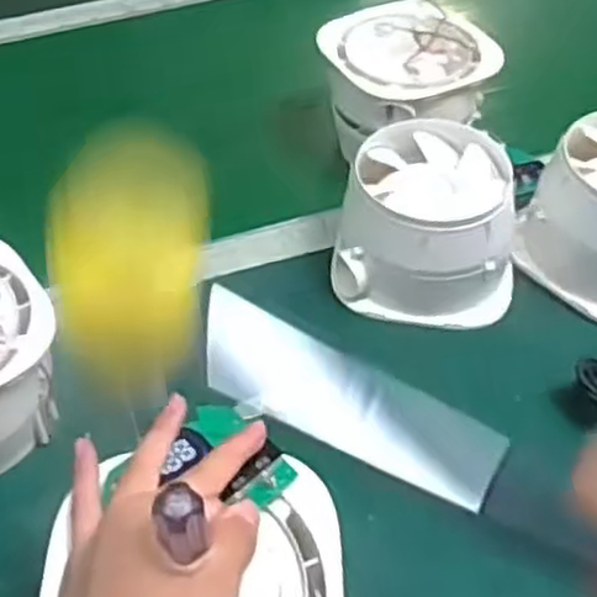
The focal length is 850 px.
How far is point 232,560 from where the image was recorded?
366 millimetres

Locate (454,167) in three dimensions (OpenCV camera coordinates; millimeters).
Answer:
(117, -101, 644)

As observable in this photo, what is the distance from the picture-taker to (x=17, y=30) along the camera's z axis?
35.91 inches

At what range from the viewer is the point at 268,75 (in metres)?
1.287

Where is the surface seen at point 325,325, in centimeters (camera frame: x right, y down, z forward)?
(1.9, 1.8, 65.4)

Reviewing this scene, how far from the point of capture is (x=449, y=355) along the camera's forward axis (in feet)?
2.109

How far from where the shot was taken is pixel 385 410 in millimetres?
613

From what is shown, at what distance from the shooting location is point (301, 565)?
0.421 metres

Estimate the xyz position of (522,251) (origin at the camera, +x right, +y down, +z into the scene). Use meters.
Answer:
(0.174, -0.040, 0.681)

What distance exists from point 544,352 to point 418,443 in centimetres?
11.7

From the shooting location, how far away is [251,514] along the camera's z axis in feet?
1.301

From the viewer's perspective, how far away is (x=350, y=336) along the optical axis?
2.131ft

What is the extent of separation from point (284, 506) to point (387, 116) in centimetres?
37.6

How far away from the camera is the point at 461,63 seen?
2.322ft
